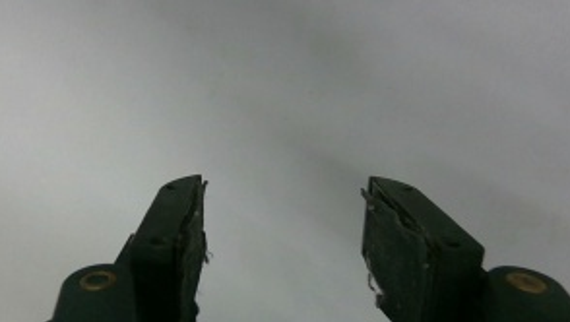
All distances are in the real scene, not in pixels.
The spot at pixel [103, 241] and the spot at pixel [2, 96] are 8.3cm apart.
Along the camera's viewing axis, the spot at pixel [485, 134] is 17.7cm out.
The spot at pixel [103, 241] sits 18.0cm from the camera.
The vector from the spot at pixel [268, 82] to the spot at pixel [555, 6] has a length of 11.7cm.
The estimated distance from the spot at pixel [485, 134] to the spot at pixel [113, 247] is 16.4cm.
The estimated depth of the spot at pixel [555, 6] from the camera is 17.9cm.
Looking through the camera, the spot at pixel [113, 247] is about 18.0cm away.
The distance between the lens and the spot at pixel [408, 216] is 8.4cm.
